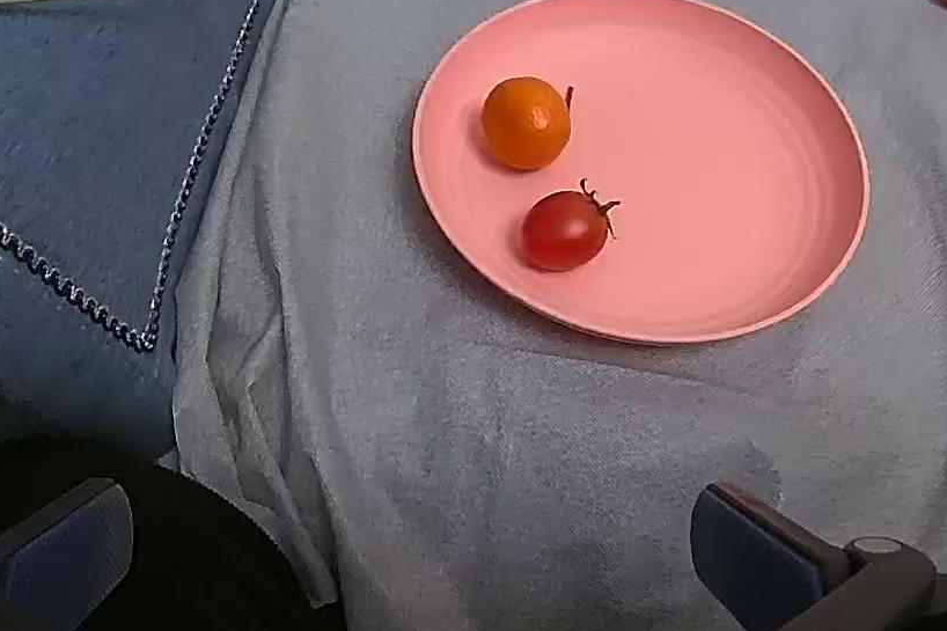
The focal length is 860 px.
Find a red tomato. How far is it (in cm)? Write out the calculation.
Position in the image: (565, 230)
Edge pixels: (540, 269), (590, 191)
Apparent size = sqrt((590 - 540)**2 + (269 - 191)**2) = 93 px
Physical size ~ 3.7 cm
Distance from the camera = focal length * physical size / apparent size = 860 * 3.7 / 93 = 34.2 cm
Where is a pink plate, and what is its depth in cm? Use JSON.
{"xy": [726, 146], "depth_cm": 37.5}
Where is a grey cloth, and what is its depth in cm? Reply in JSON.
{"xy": [469, 470], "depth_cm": 30.8}
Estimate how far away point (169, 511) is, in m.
0.29
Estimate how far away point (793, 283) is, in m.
0.33
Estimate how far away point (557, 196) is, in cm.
34.0
